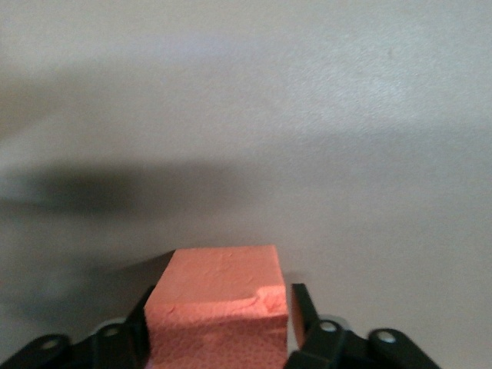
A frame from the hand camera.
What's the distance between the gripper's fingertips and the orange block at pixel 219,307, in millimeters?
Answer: 48 mm
